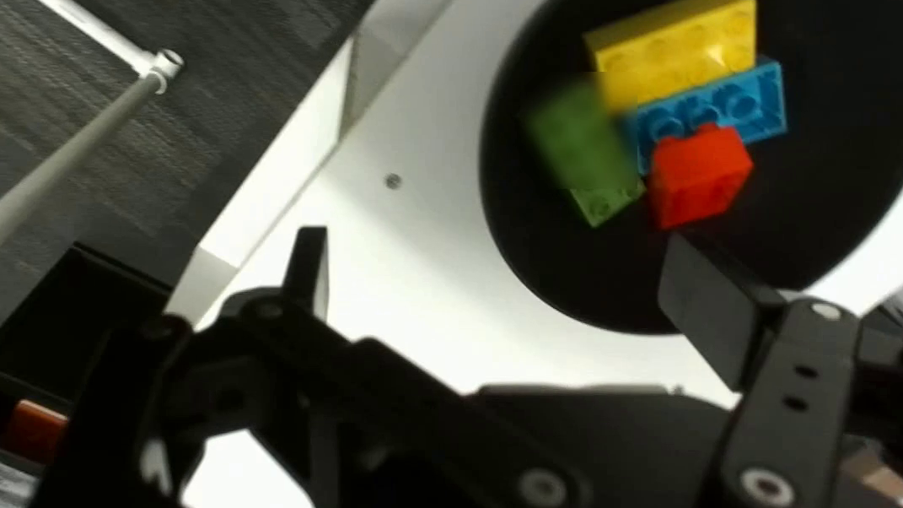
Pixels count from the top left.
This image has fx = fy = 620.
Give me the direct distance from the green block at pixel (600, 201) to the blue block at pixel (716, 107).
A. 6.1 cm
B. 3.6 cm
A
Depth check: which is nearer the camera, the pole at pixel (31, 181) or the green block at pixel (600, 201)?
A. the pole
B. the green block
B
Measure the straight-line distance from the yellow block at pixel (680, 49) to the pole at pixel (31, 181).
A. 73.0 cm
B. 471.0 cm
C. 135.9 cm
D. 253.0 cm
A
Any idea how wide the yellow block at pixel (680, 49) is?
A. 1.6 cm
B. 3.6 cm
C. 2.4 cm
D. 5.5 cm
B
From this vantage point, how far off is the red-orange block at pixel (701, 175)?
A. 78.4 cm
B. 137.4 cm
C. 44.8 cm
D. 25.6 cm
D
